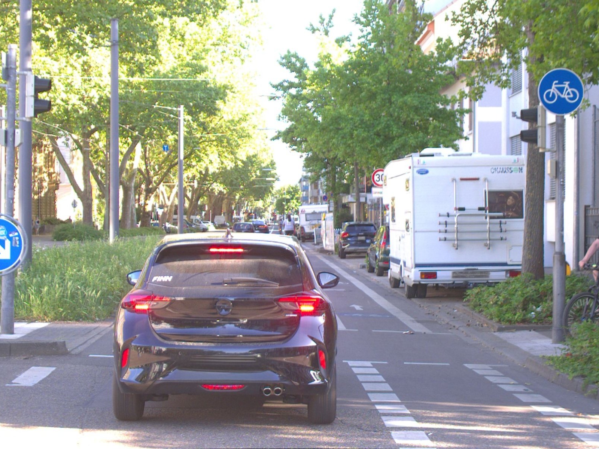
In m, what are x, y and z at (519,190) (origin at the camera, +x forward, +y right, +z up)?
(24.28, 4.16, 0.65)

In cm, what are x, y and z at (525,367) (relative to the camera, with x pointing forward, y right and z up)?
(1499, 263, -165)

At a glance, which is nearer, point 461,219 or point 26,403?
point 26,403

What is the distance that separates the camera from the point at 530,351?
16.5 m

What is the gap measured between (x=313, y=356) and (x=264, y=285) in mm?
606

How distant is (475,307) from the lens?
24.5 meters

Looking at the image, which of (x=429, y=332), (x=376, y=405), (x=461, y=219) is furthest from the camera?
(x=461, y=219)

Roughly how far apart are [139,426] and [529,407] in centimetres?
386

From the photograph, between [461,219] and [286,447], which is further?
[461,219]

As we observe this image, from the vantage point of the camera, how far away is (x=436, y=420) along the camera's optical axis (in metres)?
10.6

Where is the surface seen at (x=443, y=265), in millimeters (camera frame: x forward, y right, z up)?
(24275, 2712, -766)

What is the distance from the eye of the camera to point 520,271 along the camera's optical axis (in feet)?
79.5

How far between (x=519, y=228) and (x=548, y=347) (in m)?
7.43

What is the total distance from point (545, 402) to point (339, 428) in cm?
313

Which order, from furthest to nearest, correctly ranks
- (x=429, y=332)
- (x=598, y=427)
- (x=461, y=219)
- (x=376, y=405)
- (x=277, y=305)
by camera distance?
(x=461, y=219) > (x=429, y=332) > (x=376, y=405) > (x=598, y=427) > (x=277, y=305)

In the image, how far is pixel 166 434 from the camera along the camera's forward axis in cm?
950

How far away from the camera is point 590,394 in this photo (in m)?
12.0

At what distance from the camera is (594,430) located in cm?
1020

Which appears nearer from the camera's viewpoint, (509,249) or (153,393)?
(153,393)

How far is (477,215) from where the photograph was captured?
24.1 meters

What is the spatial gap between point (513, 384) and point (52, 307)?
315 inches

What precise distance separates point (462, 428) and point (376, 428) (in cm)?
76

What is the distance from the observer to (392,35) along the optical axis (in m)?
42.1
